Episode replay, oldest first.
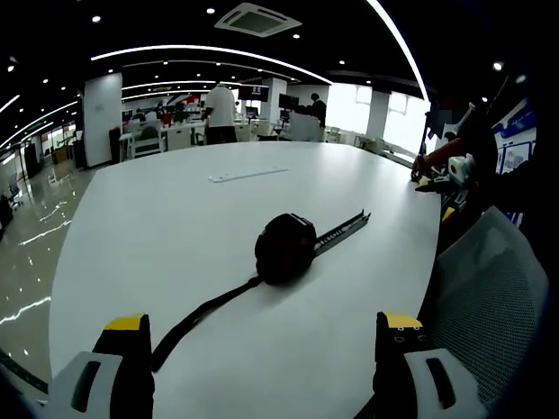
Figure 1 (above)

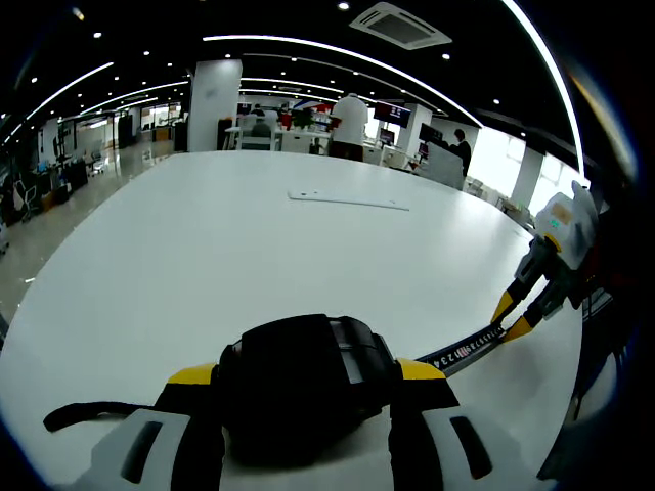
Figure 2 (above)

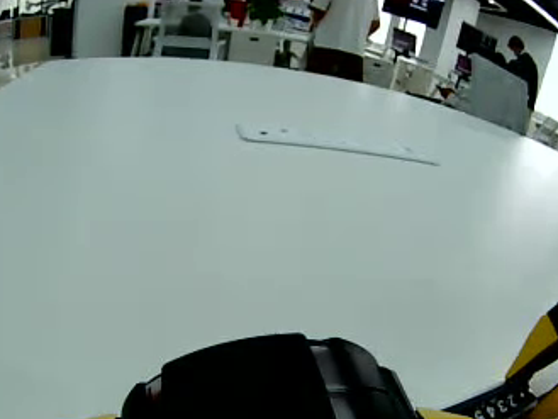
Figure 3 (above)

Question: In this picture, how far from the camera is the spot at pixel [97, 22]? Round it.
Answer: 166 inches.

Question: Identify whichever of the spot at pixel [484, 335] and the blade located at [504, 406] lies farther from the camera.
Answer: The spot at pixel [484, 335].

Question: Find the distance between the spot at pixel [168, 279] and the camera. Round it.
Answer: 8 inches.

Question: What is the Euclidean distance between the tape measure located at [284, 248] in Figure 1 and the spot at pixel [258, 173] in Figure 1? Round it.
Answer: 18 inches.

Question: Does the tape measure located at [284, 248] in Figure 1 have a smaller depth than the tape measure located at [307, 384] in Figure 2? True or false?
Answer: False.

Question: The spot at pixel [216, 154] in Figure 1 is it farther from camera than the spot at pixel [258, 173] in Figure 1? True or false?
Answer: True.

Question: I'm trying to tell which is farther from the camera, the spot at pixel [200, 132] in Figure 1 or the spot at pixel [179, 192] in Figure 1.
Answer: The spot at pixel [200, 132] in Figure 1.

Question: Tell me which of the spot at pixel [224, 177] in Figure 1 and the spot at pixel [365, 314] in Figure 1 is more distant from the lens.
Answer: The spot at pixel [224, 177] in Figure 1.

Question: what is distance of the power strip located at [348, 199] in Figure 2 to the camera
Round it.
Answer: 18 inches.

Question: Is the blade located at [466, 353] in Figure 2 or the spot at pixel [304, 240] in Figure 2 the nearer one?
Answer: The blade located at [466, 353] in Figure 2.

